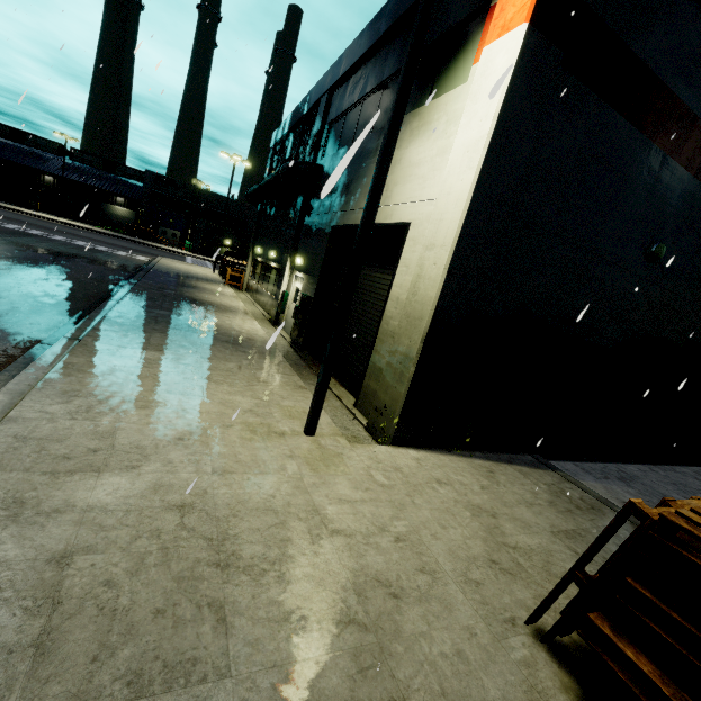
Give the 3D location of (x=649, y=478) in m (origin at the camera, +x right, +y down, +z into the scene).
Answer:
(8.51, 3.64, 10.21)

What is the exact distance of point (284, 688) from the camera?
2.59m

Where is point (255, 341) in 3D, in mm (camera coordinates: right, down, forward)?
(-3238, -317, 12352)

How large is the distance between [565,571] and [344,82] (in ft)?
53.3

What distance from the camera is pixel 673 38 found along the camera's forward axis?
7.24m

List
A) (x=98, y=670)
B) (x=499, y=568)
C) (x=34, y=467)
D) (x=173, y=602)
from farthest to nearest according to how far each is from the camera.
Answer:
(x=499, y=568), (x=34, y=467), (x=173, y=602), (x=98, y=670)

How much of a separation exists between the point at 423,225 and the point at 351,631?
6986mm

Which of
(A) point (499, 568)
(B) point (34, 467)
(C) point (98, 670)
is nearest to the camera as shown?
(C) point (98, 670)

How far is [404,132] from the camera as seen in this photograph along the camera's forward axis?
29.7 feet

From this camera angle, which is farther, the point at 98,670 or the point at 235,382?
the point at 235,382

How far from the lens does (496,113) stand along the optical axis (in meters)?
5.98

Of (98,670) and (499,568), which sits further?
(499,568)

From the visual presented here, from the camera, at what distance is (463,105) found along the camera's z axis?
7127mm

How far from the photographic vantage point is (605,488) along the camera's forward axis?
28.0ft

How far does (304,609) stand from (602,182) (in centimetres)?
930

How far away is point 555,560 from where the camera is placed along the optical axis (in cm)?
498

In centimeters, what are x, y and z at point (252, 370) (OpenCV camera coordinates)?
(-252, 52, 927)

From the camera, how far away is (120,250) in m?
31.8

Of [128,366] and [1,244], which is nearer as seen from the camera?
[128,366]

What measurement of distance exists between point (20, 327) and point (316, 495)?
8.47m

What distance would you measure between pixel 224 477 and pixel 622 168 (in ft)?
32.1

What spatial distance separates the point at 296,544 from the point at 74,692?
2061 millimetres

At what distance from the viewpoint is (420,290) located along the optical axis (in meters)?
7.01
